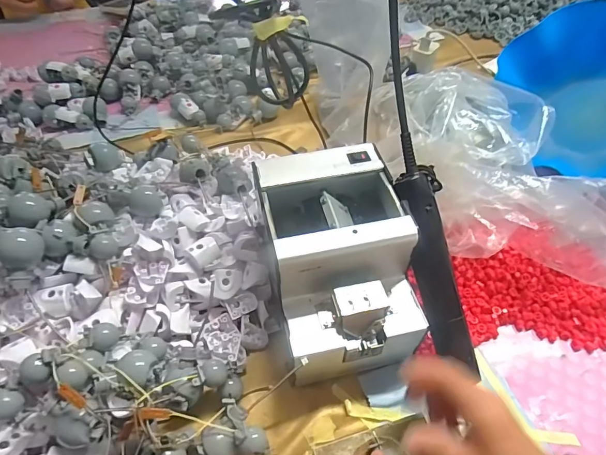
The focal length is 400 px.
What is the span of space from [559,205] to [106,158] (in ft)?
1.75

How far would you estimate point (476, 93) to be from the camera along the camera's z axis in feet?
1.58

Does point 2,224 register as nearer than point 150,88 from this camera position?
Yes

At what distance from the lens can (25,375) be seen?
1.057 feet

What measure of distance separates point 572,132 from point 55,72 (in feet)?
2.81

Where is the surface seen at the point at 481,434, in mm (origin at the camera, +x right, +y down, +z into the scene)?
(127, 148, 289)

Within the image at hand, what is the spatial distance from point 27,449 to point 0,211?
219mm

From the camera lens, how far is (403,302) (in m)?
0.38

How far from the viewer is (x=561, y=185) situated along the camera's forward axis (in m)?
0.41

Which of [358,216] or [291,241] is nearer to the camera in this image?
[291,241]

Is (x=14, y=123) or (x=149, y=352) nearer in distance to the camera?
(x=149, y=352)

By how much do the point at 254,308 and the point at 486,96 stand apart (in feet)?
1.20

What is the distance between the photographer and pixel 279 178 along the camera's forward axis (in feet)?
1.27

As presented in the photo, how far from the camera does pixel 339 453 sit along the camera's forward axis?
1.134ft

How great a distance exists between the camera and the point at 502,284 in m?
0.46

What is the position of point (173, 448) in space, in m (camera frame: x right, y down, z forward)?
(-0.105, 0.179, 0.328)

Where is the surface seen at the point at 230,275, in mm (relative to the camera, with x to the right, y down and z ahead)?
(-76, 51, 427)

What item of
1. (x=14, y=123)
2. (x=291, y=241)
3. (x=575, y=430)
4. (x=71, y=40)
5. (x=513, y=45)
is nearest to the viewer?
(x=291, y=241)

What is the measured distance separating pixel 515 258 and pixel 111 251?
0.44m

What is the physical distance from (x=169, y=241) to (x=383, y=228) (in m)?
0.24

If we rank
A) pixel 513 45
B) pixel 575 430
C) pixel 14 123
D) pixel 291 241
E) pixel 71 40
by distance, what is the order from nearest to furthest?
1. pixel 291 241
2. pixel 575 430
3. pixel 513 45
4. pixel 14 123
5. pixel 71 40

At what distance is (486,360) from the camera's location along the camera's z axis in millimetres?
418

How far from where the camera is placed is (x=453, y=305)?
37.3cm
